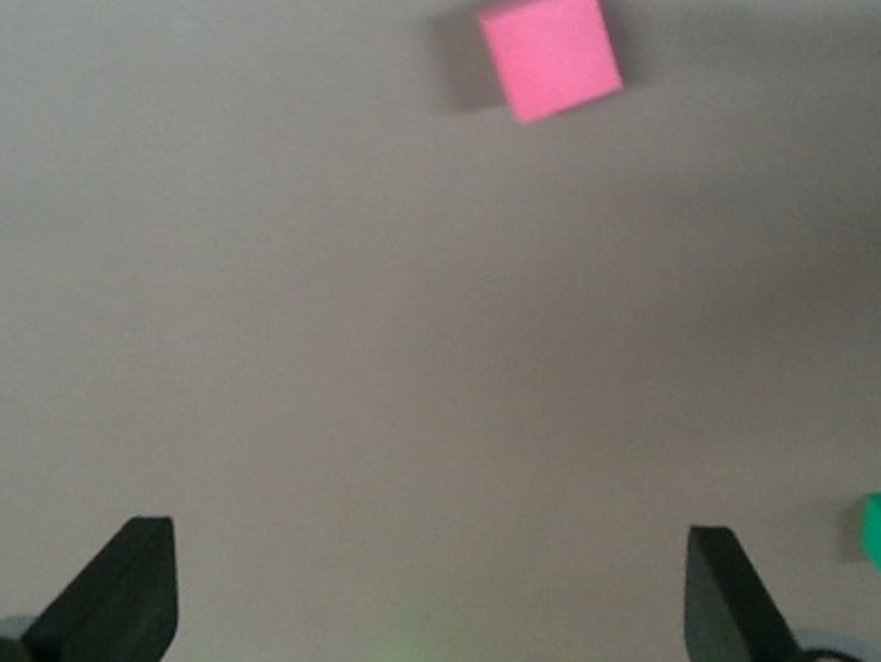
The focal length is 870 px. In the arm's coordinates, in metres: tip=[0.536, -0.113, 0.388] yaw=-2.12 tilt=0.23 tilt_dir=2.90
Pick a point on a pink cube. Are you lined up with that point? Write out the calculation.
Pink cube: at (548, 34)
Spot straight below the gripper: (424, 155)
Offset right in the image ≈ 0.068 m
Offset up in the image ≈ 0.076 m
Image right, in the arm's axes = (cos(yaw), sin(yaw)) = (cos(-2.12), sin(-2.12)) = (-0.522, -0.853)
Image up, in the arm's axes = (-sin(yaw), cos(yaw)) = (0.853, -0.522)
Move = offset right · image right + offset up · image up = 0.068 · (-0.522, -0.853) + 0.076 · (0.853, -0.522) = (0.029, -0.098) m
Goal = tip + move = (0.536, -0.113) + (0.029, -0.098) = (0.565, -0.211) m
Distance to move = √(0.029² + (-0.098)²) = 0.102 m
Lined up (within 0.02 m)? 0.102 ≥ 0.02, so no
